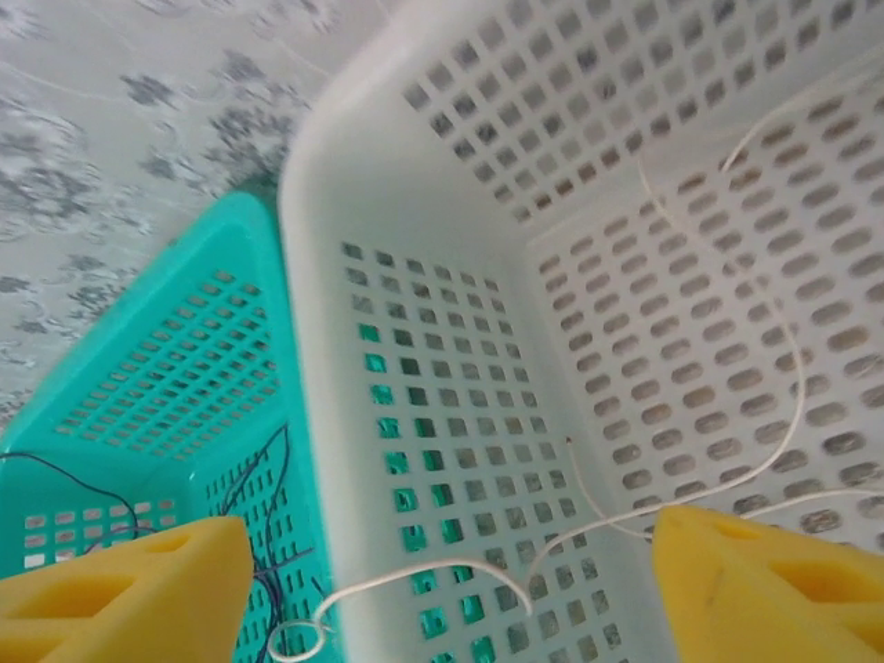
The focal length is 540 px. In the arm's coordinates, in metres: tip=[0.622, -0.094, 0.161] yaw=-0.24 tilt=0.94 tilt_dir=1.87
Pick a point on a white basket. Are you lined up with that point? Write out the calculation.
White basket: pixel (471, 217)
Spot straight below the gripper: (653, 519)
Error right in the image ~ -0.045 m
Error up in the image ~ 0.117 m
Image right, in the arm's axes = (cos(yaw), sin(yaw)) = (cos(-0.24), sin(-0.24)) = (0.971, -0.238)
Image up, in the arm's axes = (-sin(yaw), cos(yaw)) = (0.238, 0.971)
Move = error right * image right + error up * image up = -0.045 * (0.971, -0.238) + 0.117 * (0.238, 0.971) = (-0.016, 0.124) m
New position = tip + move = (0.622, -0.094) + (-0.016, 0.124) = (0.606, 0.030) m
Length of the move = sqrt((-0.016)**2 + 0.124**2) = 0.125 m
Lined up (within 0.02 m)? 0.125 >= 0.02, so no
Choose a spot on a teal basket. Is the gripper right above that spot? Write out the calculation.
Teal basket: pixel (163, 404)
Spot straight below the gripper: (653, 519)
Error right in the image ~ -0.243 m
Error up in the image ~ 0.063 m
Image right, in the arm's axes = (cos(yaw), sin(yaw)) = (cos(-0.24), sin(-0.24)) = (0.971, -0.238)
Image up, in the arm's axes = (-sin(yaw), cos(yaw)) = (0.238, 0.971)
Move = error right * image right + error up * image up = -0.243 * (0.971, -0.238) + 0.063 * (0.238, 0.971) = (-0.221, 0.119) m
New position = tip + move = (0.622, -0.094) + (-0.221, 0.119) = (0.401, 0.025) m
Length of the move = sqrt((-0.221)**2 + 0.119**2) = 0.251 m
Lined up (within 0.02 m)? 0.251 >= 0.02, so no
